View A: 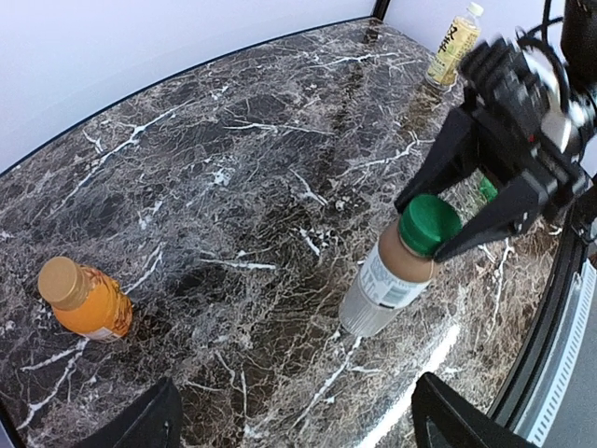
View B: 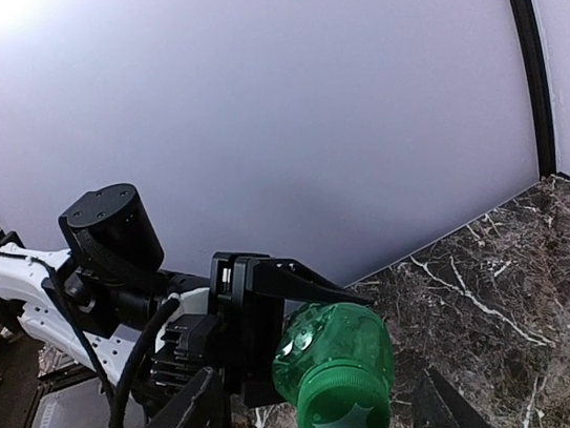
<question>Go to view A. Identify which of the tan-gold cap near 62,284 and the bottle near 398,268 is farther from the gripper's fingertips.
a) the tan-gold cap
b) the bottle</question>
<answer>a</answer>
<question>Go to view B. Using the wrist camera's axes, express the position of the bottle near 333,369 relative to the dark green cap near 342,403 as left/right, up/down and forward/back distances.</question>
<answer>0.3 cm left / 0.8 cm up / 0.9 cm forward</answer>
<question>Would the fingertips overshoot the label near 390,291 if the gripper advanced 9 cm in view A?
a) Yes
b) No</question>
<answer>b</answer>
